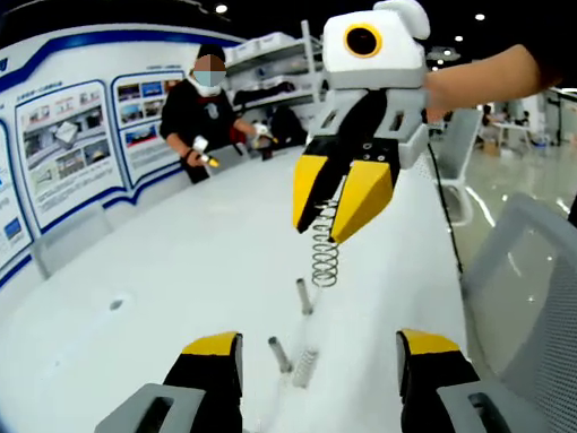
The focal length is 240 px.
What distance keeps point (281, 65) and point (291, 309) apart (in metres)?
3.659

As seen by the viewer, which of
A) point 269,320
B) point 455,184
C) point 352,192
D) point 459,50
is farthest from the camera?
point 459,50

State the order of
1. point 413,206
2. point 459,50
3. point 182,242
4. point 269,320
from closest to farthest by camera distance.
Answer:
point 269,320, point 413,206, point 182,242, point 459,50

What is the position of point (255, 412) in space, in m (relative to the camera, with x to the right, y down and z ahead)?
(-0.042, 0.203, 0.188)

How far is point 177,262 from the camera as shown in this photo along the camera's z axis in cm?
51.2

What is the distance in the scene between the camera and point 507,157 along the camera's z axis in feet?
9.504

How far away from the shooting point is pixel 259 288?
38.2 cm

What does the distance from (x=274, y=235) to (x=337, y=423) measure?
421mm

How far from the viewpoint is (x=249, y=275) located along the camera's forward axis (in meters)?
0.422

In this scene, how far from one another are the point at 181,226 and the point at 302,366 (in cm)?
61.7

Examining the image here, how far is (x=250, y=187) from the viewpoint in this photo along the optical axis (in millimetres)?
988

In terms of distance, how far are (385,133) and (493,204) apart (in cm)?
235.6

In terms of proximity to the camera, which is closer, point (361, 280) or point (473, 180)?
point (361, 280)

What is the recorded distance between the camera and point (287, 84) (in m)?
2.131

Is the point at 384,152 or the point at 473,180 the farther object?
the point at 473,180

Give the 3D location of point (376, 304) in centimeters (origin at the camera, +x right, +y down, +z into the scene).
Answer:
(11.9, 12.2, 29.9)

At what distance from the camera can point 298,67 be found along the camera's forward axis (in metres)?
3.004

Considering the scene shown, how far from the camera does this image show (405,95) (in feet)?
0.474

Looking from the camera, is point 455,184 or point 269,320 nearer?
point 269,320

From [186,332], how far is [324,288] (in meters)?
0.226

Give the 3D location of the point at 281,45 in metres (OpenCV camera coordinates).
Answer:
(-0.119, -1.647, 1.893)

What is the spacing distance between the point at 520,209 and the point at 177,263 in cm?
64.0

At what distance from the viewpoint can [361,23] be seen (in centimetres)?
11.8
